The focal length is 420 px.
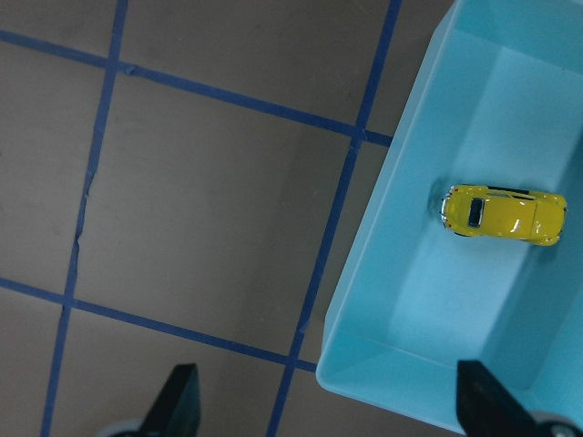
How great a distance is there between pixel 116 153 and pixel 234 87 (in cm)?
13.1

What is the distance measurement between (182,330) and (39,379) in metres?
0.171

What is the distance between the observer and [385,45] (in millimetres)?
378

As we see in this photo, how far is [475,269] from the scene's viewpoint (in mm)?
406

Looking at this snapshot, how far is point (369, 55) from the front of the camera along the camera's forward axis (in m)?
0.380

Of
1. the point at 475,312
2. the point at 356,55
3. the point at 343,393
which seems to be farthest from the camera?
the point at 475,312

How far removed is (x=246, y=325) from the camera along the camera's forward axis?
1.415ft

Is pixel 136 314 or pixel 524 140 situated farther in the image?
pixel 136 314

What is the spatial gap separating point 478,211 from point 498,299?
0.102 meters

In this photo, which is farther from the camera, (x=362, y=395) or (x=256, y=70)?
(x=256, y=70)

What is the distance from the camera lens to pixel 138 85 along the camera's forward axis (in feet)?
1.295

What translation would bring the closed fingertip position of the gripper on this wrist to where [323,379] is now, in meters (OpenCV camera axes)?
(0.012, 0.066, 0.167)

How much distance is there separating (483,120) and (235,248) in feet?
0.853

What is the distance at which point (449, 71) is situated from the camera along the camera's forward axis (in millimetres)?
376

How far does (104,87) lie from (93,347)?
0.867ft

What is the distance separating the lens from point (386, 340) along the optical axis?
0.420m

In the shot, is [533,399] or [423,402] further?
[533,399]

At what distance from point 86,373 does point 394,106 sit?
41.7 cm

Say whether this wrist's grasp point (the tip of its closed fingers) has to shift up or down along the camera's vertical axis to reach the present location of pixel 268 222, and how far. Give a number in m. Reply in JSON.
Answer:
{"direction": "up", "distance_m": 0.054}

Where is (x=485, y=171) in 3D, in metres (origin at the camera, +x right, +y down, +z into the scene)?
(0.176, -0.043, 0.390)

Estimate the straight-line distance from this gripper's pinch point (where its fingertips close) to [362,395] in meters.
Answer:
0.187

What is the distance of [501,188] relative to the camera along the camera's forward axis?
38.4cm

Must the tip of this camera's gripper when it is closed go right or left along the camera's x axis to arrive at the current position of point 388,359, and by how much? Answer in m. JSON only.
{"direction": "right", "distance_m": 0.077}

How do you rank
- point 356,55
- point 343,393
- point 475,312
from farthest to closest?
point 475,312, point 356,55, point 343,393

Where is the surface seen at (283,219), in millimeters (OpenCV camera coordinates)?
(-9, 1, 410)

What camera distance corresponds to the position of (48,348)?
0.447 metres

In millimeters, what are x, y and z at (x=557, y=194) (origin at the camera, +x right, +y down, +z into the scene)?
(243, -22, 389)
